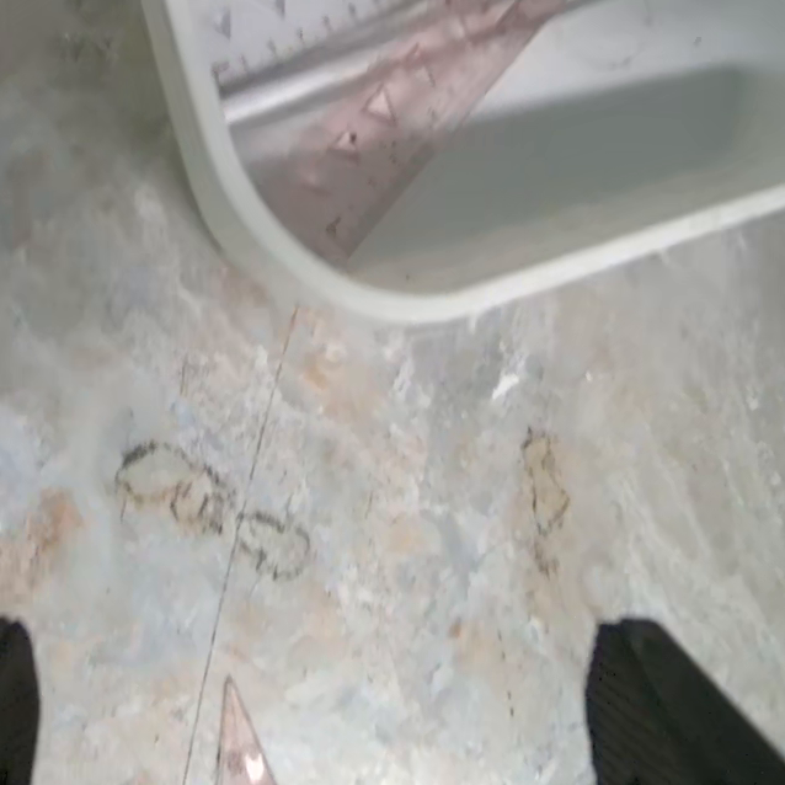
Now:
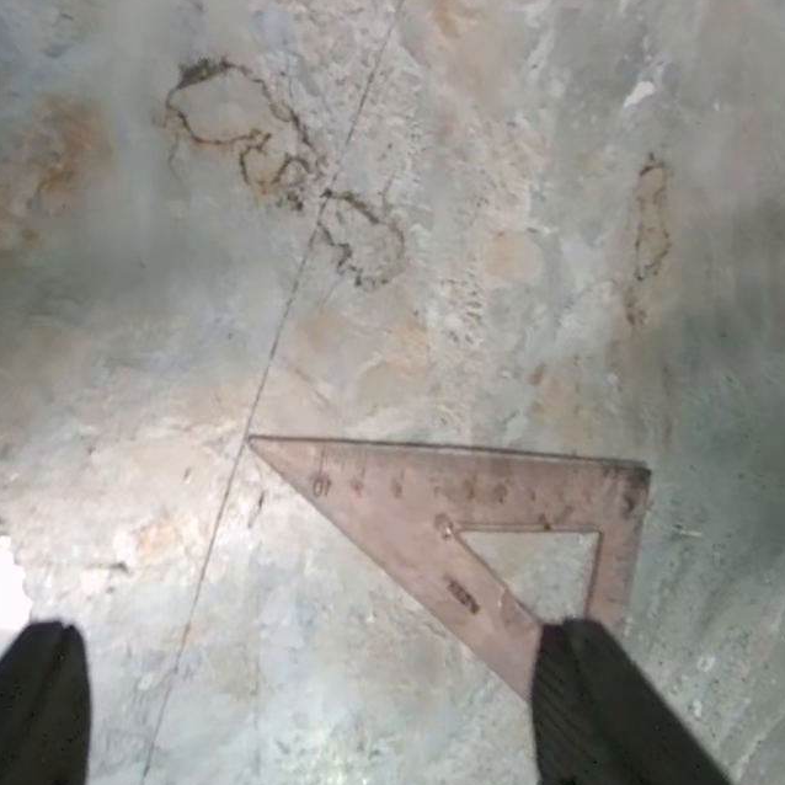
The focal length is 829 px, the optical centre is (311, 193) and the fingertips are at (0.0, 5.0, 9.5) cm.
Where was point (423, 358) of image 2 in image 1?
[342, 628]
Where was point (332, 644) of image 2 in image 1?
out of view
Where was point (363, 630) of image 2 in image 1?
out of view
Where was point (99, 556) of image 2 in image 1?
out of view
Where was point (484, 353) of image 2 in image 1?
[398, 617]
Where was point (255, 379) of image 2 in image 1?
[201, 661]
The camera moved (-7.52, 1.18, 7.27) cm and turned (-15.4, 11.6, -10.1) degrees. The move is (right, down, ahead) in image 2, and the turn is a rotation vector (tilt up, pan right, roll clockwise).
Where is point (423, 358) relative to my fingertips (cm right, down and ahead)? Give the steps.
In image 1: (342, 628)
Lens distortion: small
Corrected for the turn = (342, 628) rotated by (15.4, -11.6, 10.1) degrees = (125, 364)
Shift in x = 125 − 423 = -298 px
Pixels from centre = 125 − 311 = -186 px
Depth = (focal length × move right − pixels from centre × move ahead) / shift = (829 × (-7.52) − (-186) × 7.27) / (-298) = (-6234.08 − (-1352.22)) / (-298) = -4881.86 / (-298) = 16.4 cm
Right of the camera ≈ 2.2 cm
Down from the camera ≈ 3.1 cm
From the fingertips = (right, down, depth) − fingertips = (2.2, 3.1, 16.4) − (0.0, 5.0, 9.5) = (2.2, -1.9, 6.9) cm
Is that point where the fingertips would close? no
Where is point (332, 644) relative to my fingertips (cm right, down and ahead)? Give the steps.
In image 1: out of view, so can't triangulate
Depth ≈ 16.1 cm
Right of the camera ≈ 0.4 cm
Down from the camera ≈ 8.2 cm
From the fingertips = (right, down, depth) − fingertips = (0.4, 8.2, 16.1) − (0.0, 5.0, 9.5) = (0.4, 3.2, 6.6) cm
Is that point where the fingertips would close? no
